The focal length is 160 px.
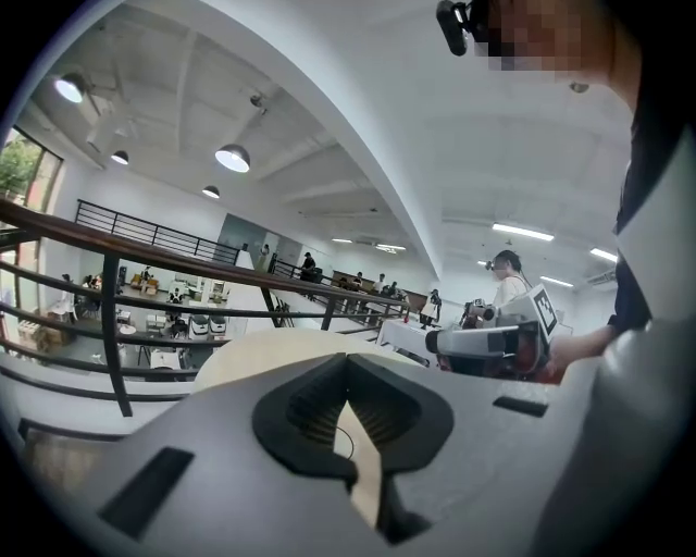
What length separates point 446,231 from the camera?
4.831m

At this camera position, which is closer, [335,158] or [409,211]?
[409,211]

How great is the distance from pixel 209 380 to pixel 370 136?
1776 mm

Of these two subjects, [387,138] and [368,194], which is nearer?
[387,138]

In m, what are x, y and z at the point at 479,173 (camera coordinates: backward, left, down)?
(-2.333, -2.512, -1.980)

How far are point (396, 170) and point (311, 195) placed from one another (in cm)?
462.1

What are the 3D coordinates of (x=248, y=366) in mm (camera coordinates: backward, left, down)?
(-427, 306, 276)

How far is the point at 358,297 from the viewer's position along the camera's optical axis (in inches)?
65.88

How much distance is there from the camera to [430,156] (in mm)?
2453

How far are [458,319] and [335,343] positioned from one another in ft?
21.478

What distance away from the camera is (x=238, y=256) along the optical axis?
5.744 metres

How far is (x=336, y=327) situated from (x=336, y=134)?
4.472 m

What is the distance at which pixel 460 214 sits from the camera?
12.761 ft

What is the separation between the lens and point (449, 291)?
5840 mm

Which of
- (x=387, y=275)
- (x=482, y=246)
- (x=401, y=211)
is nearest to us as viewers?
(x=401, y=211)

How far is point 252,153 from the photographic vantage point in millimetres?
3623

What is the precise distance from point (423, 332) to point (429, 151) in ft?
9.936

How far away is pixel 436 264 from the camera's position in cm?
478.1

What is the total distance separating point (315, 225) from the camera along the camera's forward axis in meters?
7.797

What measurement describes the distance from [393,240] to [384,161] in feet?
17.814

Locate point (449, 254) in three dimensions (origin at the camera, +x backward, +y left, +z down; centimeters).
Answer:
(-603.8, -415.2, -93.2)

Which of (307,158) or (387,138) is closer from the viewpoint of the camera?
(387,138)

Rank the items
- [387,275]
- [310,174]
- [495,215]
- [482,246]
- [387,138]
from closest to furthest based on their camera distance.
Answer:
[387,138], [495,215], [310,174], [482,246], [387,275]
